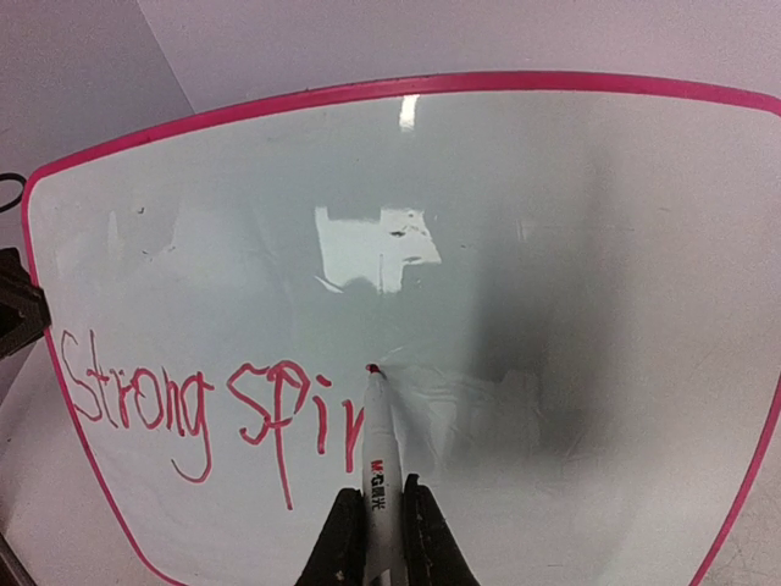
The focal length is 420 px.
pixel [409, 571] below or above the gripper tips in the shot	below
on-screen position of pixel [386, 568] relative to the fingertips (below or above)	below
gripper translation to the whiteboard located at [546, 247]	right by 0.05 m; up by 0.04 m; forward by 0.06 m
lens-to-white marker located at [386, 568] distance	0.06 m
